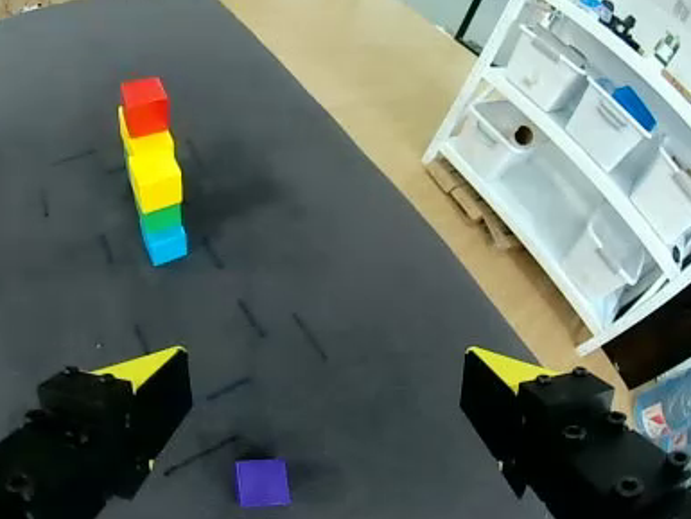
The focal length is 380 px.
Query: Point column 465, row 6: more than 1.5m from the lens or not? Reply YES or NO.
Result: YES
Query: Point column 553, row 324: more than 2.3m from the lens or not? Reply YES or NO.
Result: NO
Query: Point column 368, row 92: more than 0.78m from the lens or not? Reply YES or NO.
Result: YES
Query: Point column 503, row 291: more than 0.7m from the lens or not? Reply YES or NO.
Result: YES
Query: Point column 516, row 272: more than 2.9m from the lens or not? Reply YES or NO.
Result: NO
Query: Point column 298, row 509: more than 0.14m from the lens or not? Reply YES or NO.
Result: YES
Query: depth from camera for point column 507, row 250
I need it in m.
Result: 1.54m
